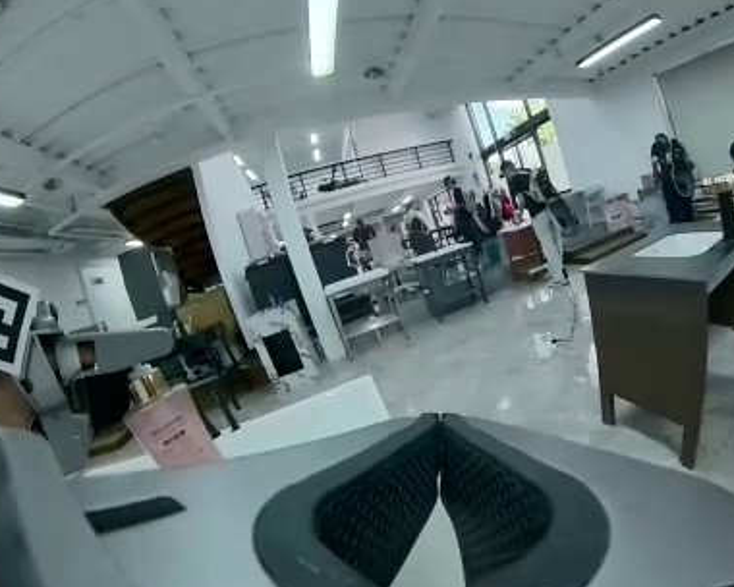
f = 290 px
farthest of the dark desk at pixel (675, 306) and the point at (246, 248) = the point at (246, 248)
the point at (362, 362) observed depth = 10 feet
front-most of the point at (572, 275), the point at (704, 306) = the point at (704, 306)
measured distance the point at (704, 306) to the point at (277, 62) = 11 feet
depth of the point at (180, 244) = 14 feet
